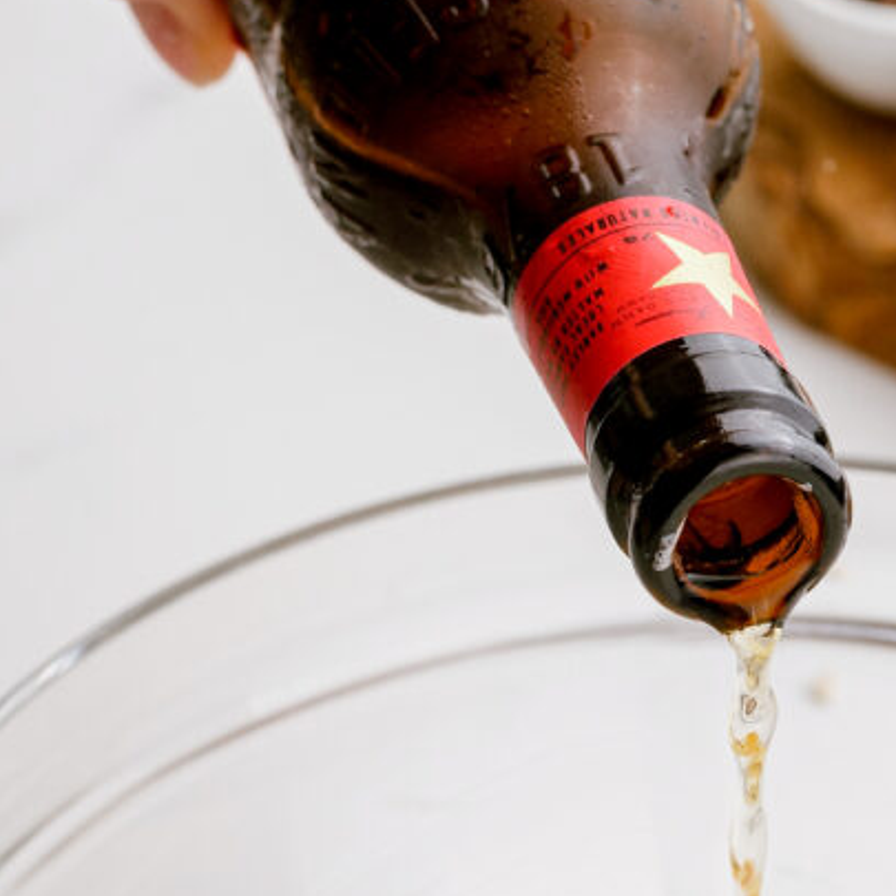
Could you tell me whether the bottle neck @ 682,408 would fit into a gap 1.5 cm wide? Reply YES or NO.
NO
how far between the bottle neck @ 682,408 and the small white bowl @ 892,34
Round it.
28 cm
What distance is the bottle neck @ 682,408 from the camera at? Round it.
48 cm
